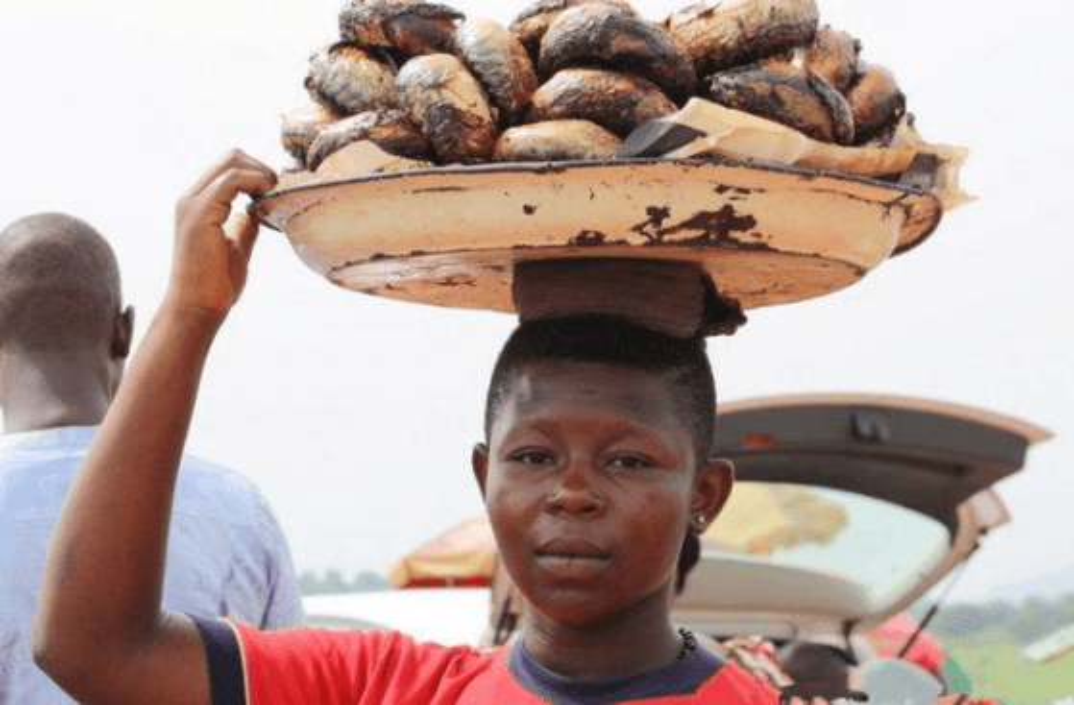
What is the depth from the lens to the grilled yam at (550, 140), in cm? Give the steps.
Opposite edges: (495, 143), (620, 138)
Physical span parallel to the image plane ≈ 15.8 cm
Apparent span = √((620 - 495)² + (143 - 138)²) = 125 px
Focal length ≈ 2040 px
Distance = focal length · physical span / apparent span = 2040 · 15.8 / 125 = 257.9 cm
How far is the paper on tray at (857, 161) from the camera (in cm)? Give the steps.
Opposite edges: (672, 117), (960, 173)
Physical span parallel to the image plane ≈ 36.4 cm
Apparent span = √((960 - 672)² + (173 - 117)²) = 293 px
Distance = focal length · physical span / apparent span = 2040 · 36.4 / 293 = 253.4 cm
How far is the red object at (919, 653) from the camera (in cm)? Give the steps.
Opposite edges: (868, 636), (946, 661)
Physical span parallel to the image plane ≈ 39.7 cm
Apparent span = √((946 - 868)² + (661 - 636)²) = 82 px
Distance = focal length · physical span / apparent span = 2040 · 39.7 / 82 = 987.7 cm
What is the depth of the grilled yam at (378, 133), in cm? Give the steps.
Opposite edges: (306, 151), (426, 139)
Physical span parallel to the image plane ≈ 15.8 cm
Apparent span = √((426 - 306)² + (151 - 139)²) = 121 px
Distance = focal length · physical span / apparent span = 2040 · 15.8 / 121 = 266.4 cm
